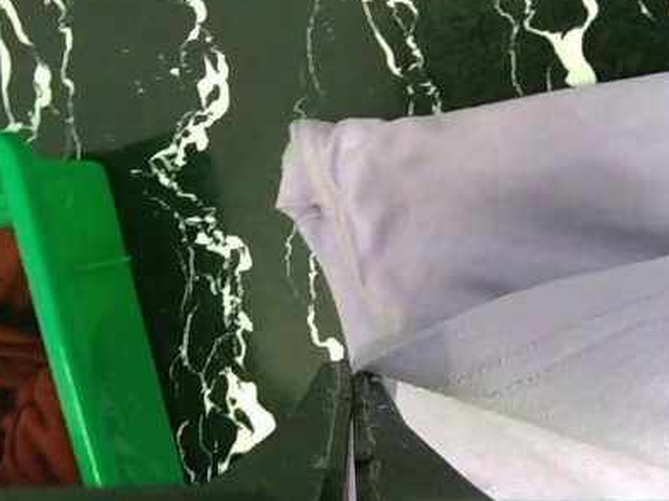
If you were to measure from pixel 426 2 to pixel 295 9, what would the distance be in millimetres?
55

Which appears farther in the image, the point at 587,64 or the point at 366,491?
the point at 587,64

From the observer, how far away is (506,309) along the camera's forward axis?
222 millimetres

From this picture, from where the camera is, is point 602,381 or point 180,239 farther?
point 180,239

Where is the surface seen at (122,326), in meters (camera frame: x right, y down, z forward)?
(-0.100, 0.037, 0.320)

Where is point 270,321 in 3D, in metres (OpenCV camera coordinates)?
(-0.029, 0.032, 0.302)

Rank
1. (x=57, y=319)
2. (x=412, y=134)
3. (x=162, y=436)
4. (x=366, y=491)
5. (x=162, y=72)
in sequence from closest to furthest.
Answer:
1. (x=366, y=491)
2. (x=412, y=134)
3. (x=57, y=319)
4. (x=162, y=72)
5. (x=162, y=436)

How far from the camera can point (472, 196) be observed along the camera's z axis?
23.7 cm

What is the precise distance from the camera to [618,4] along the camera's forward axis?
0.217 m

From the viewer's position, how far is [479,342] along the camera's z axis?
0.224m

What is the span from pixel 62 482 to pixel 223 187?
145 millimetres

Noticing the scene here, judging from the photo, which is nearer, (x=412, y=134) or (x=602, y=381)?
(x=602, y=381)

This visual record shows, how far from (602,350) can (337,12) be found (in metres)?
0.160

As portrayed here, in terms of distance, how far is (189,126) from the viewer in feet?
1.005

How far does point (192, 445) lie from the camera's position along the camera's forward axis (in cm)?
33.6

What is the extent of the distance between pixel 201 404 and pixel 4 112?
186mm

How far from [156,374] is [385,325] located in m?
0.138

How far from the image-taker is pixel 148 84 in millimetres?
314

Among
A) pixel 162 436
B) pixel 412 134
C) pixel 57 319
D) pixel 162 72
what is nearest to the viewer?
pixel 412 134

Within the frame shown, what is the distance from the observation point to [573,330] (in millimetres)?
214

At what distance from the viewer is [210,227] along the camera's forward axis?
0.309 meters

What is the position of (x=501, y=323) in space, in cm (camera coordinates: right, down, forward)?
(5.6, 2.5, 22.2)

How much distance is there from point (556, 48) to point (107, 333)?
22.4 centimetres
